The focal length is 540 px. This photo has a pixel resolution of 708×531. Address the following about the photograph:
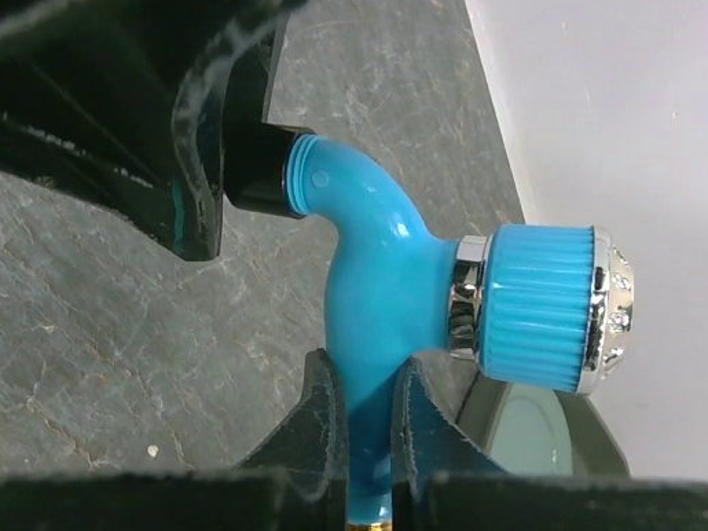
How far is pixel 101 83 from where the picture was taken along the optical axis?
0.336ft

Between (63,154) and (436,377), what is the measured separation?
46.8cm

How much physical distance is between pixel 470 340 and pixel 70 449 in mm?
286

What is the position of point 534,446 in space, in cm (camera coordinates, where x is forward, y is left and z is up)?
(61.1, -21.2, -21.3)

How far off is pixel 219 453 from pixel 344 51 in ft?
1.223

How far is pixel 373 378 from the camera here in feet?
0.403

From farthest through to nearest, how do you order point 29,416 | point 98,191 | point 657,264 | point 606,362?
point 657,264
point 29,416
point 98,191
point 606,362

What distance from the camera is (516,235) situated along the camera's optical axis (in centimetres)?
11.8

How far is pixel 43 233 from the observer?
320mm

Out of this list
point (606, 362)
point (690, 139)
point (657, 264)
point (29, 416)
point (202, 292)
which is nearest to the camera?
point (606, 362)

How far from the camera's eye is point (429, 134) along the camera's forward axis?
23.38 inches

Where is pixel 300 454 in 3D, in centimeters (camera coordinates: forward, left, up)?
(8.0, 0.8, -2.8)

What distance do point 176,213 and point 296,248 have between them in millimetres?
307

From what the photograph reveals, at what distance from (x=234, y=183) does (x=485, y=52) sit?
2.130 ft

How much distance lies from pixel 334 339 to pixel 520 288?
47 mm

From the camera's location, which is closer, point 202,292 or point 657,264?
point 202,292

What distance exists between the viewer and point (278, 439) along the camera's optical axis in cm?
8.7

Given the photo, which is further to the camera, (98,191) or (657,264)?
(657,264)

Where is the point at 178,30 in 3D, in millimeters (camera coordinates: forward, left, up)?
(83, 26, 35)

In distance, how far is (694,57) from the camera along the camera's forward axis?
56.6 cm

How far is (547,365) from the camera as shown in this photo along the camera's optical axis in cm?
11.0

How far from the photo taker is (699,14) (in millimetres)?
554

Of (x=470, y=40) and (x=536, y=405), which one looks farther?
(x=470, y=40)
